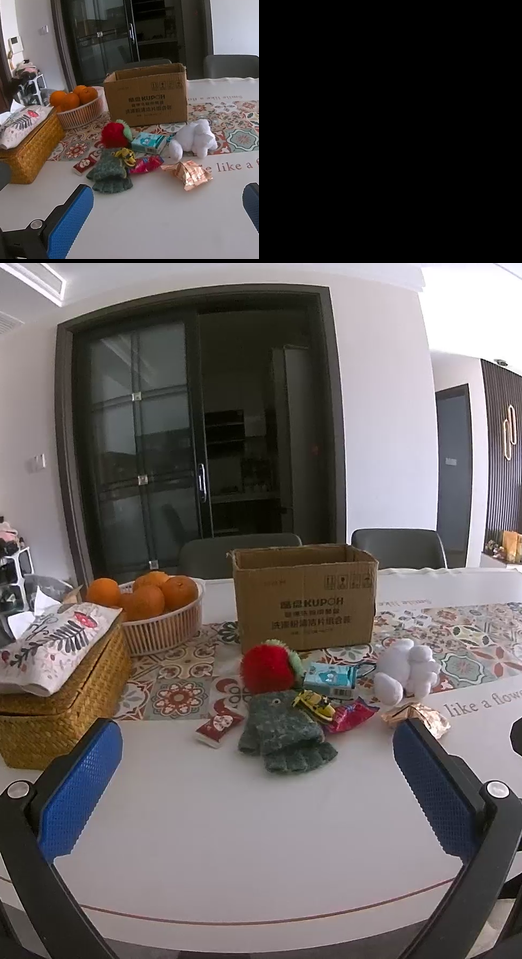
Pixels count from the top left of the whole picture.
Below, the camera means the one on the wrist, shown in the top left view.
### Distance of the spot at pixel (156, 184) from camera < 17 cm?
No.

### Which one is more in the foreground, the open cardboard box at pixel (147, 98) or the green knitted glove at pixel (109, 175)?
The green knitted glove.

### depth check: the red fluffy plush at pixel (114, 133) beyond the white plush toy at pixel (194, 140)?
Yes.

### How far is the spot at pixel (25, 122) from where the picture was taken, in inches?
15.3 in.

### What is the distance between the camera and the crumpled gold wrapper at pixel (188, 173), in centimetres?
28.3 cm.

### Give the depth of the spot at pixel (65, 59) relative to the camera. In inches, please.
66.4 in.

